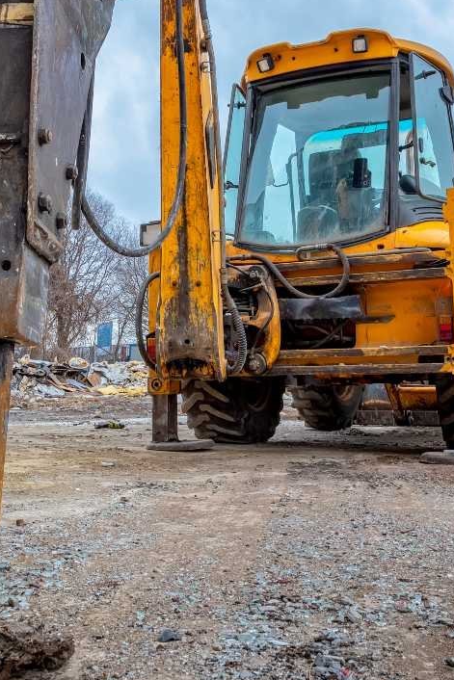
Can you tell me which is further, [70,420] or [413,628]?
[70,420]

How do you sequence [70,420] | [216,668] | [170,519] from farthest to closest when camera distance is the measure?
[70,420]
[170,519]
[216,668]

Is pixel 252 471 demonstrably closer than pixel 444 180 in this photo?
Yes

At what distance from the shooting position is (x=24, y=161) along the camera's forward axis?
80.7 inches

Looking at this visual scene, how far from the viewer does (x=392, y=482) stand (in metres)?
4.86

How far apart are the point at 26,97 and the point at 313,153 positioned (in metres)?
5.23

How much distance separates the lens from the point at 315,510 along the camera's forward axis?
3814 millimetres

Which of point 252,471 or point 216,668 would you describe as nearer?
point 216,668

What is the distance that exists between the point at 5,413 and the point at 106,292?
3626 cm

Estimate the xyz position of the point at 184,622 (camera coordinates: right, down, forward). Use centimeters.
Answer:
(-11, 72, 218)

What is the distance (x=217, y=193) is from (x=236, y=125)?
1776mm

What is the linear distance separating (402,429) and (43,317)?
8877 millimetres

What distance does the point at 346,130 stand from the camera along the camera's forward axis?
272 inches

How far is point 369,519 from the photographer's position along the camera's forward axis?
360cm

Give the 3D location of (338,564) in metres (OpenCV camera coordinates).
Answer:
(0.37, 0.74, 2.78)

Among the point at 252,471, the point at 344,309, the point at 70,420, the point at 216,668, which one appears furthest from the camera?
the point at 70,420

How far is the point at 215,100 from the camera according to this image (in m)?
5.69

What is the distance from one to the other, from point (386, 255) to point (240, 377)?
63.0 inches

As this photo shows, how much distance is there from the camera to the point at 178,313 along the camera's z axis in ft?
18.8

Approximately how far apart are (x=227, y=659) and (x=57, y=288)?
34.0m

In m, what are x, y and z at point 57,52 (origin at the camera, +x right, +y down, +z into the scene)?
(-0.47, -0.79, 2.17)

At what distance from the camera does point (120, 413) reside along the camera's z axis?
1393cm

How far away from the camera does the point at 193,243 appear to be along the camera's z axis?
5710mm
